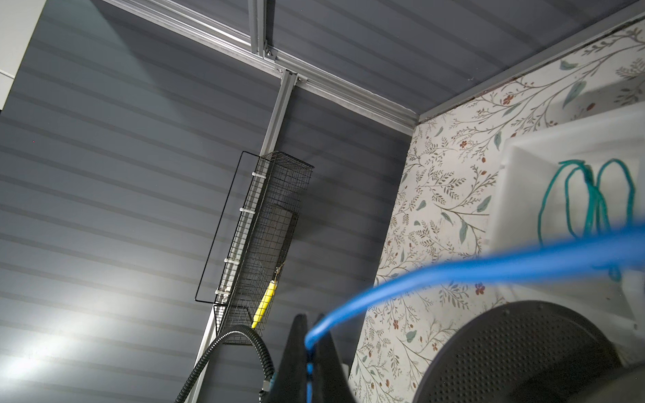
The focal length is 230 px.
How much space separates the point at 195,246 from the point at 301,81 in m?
0.490

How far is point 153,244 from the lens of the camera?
545 millimetres

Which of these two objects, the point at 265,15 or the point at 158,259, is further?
the point at 158,259

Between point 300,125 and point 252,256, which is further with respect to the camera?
point 300,125

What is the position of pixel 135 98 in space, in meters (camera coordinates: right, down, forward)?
(-0.451, -0.233, 0.529)

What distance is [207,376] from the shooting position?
58.4 cm

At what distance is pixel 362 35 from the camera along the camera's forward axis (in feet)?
1.520

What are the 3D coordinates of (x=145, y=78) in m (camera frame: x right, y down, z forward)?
(-0.430, -0.281, 0.533)

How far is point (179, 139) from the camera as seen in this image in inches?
21.84

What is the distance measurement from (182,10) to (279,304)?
0.726 metres

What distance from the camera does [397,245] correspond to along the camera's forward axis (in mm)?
580

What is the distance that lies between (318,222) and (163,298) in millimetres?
425

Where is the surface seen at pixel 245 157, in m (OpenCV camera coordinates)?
(-0.203, -0.109, 0.593)

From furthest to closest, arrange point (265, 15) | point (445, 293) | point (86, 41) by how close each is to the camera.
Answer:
point (86, 41)
point (265, 15)
point (445, 293)

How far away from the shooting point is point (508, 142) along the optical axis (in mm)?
292

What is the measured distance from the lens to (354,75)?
59.5cm

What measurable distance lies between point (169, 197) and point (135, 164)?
0.342 feet

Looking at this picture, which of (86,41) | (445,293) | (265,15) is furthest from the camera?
(86,41)

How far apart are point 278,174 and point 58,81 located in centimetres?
52.9

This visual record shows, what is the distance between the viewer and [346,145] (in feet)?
2.178

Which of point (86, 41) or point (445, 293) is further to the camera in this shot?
point (86, 41)

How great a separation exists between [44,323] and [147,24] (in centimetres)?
69.5

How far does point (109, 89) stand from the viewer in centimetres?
51.5
